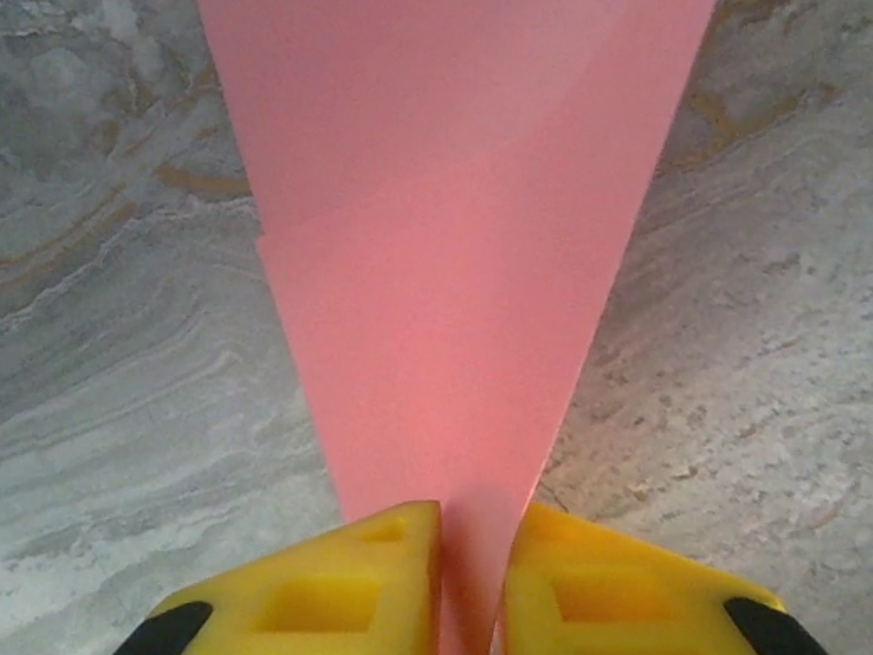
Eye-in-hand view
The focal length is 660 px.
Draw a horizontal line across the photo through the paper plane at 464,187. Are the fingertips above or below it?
below
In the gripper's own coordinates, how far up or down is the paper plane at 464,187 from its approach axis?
up 4.2cm
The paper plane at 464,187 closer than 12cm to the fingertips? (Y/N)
Y
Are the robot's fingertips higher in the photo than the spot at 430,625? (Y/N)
Y
